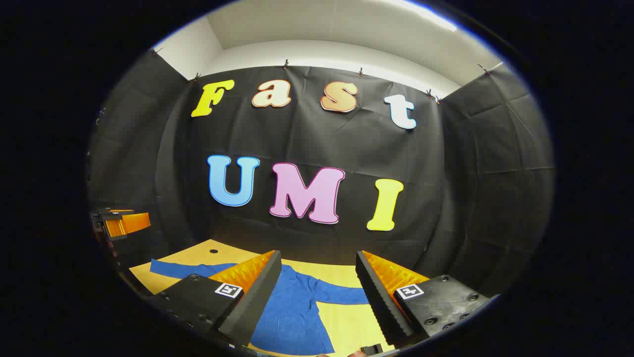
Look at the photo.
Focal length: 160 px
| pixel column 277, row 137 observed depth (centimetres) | 79 |
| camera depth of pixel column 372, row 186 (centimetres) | 78 |
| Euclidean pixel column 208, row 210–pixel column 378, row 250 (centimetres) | 105 |
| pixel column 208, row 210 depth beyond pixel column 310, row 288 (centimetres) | 25 |
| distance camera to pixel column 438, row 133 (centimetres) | 85 |
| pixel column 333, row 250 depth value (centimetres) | 81 |
